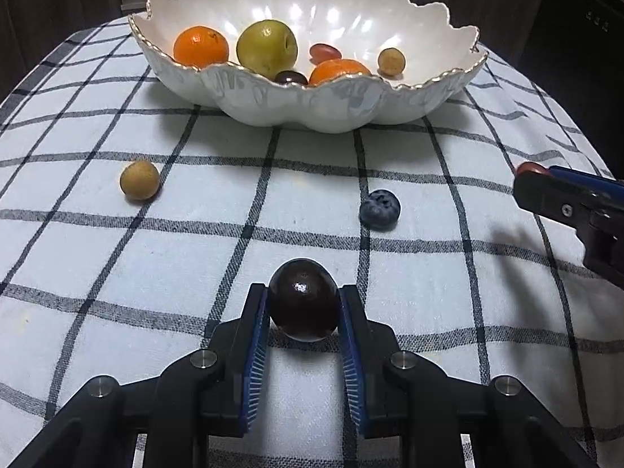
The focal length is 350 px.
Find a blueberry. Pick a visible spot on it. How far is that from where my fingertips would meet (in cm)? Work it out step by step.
Where the fingertips would meet: at (302, 297), depth ≈ 13.1 cm
Blueberry: at (381, 209), depth ≈ 17.6 cm
Ahead = object depth − fingertip depth = 17.6 − 13.1 = 4.5 cm
Right of the fingertips ≈ 4.0 cm
Down from the fingertips ≈ -3.4 cm
Distance = √(ahead² + right² + down²) = √(4.5² + 4.0² + (-3.4)²) = 6.9 cm
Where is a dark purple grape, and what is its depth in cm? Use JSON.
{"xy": [303, 299], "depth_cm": 10.6}
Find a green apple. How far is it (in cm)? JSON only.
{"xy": [265, 46], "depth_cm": 23.5}
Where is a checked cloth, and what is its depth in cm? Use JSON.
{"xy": [82, 252], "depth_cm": 15.5}
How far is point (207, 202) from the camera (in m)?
0.19
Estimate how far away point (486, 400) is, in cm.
6.2
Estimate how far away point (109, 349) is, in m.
0.12
